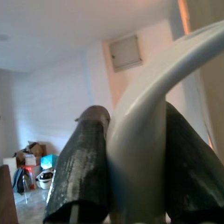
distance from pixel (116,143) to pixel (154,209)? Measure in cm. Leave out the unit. 2.8
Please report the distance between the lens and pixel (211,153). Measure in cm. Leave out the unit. 6.5
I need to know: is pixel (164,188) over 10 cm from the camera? No
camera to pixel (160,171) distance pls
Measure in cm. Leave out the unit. 6.3
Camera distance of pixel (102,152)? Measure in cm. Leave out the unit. 6.2
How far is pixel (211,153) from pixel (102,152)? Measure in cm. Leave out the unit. 3.6
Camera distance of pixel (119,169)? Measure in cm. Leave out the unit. 6.1
